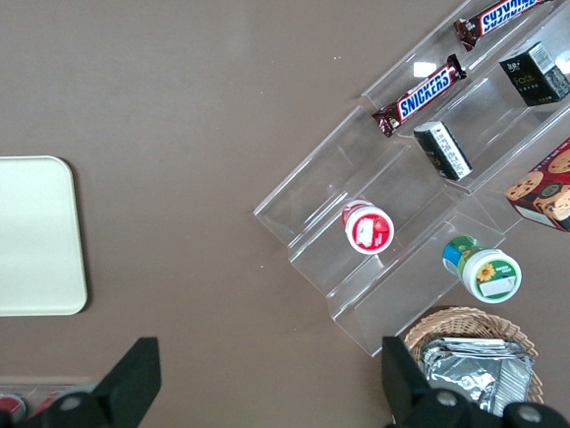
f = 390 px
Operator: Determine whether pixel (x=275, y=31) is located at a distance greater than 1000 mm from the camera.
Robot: No.
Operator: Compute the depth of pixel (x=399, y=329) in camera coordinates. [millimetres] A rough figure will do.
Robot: 542 mm.
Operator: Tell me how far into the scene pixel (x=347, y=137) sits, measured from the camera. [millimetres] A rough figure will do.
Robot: 575 mm.
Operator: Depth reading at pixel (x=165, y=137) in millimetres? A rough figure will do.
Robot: 588 mm.
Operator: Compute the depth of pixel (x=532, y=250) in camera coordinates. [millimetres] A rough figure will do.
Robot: 598 mm.
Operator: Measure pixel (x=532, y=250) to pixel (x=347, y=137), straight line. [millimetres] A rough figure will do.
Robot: 338 mm.
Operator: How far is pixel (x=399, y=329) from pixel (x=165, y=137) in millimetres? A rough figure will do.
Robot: 438 mm.
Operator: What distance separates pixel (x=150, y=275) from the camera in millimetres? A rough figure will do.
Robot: 629 mm.
